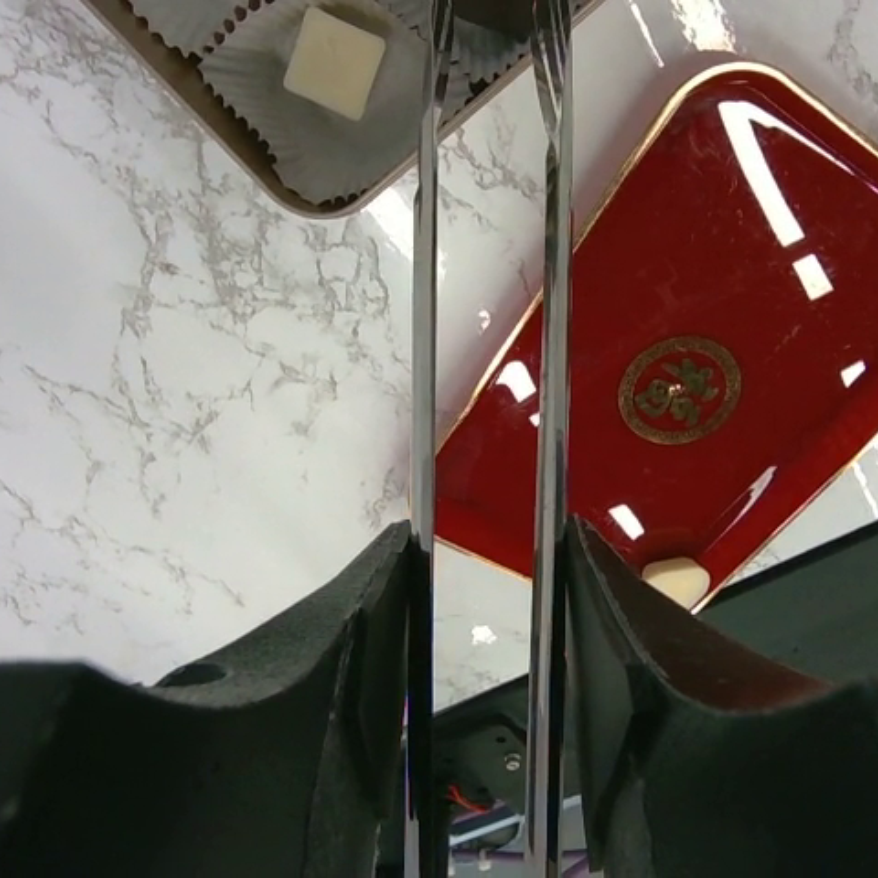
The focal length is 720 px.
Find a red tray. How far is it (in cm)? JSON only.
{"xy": [774, 288], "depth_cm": 29.8}
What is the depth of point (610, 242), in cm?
28.7
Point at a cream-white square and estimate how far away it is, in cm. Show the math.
Pixel: (335, 59)
Opposite edges: (292, 48), (373, 78)
Span in the image = sqrt((373 - 292)^2 + (78 - 48)^2) = 86 px
Actual span: about 2.7 cm
Depth = focal length * actual span / span in the image = 720 * 2.7 / 86 = 22.6 cm
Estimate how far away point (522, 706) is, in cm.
44.9
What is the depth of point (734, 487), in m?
0.35
